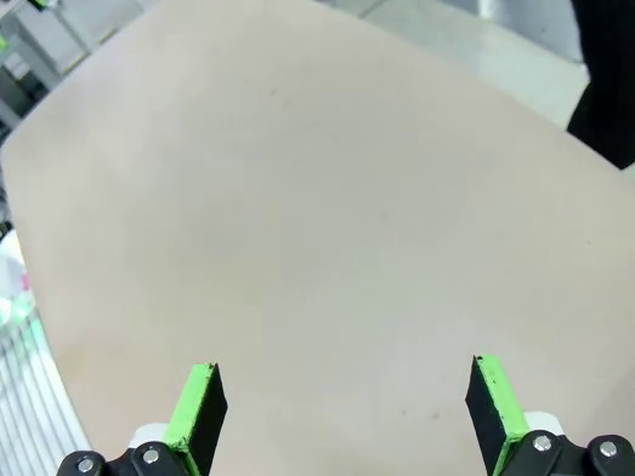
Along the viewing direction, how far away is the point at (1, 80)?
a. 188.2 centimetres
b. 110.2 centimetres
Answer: a. 188.2 centimetres
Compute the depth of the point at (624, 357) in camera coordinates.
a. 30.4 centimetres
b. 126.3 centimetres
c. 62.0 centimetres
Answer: a. 30.4 centimetres
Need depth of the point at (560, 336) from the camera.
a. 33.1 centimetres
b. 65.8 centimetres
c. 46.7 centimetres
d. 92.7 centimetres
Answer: a. 33.1 centimetres
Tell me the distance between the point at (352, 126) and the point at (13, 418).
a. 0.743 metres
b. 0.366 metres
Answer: a. 0.743 metres
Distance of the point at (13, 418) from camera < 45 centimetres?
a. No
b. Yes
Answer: a. No
